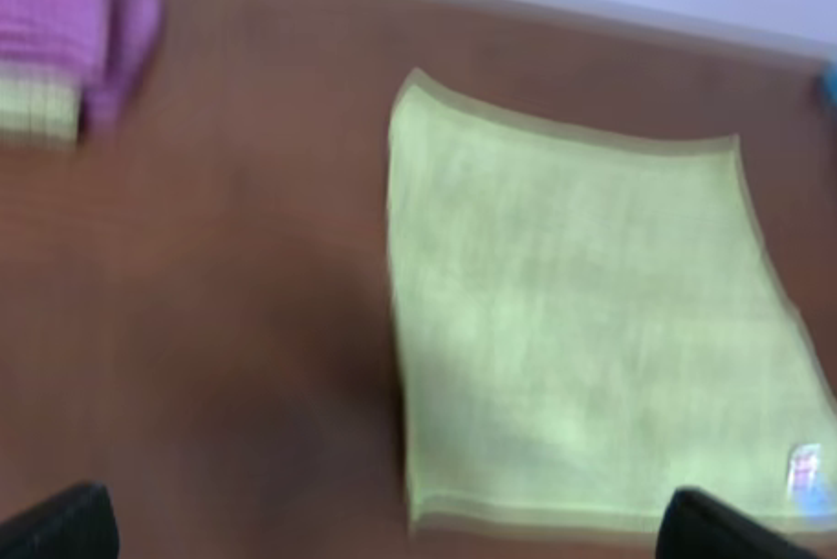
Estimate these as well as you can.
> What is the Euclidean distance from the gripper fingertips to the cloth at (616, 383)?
30.1 cm.
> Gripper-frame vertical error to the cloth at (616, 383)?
Down: 12.9 cm.
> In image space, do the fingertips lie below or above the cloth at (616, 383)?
Below.
